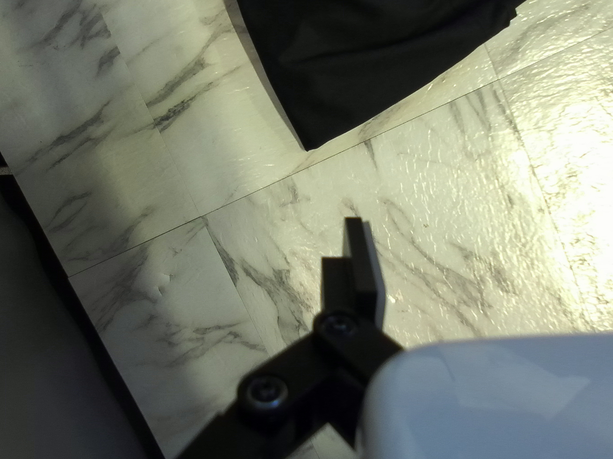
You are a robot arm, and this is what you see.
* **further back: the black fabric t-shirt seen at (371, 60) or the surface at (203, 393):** the surface at (203, 393)
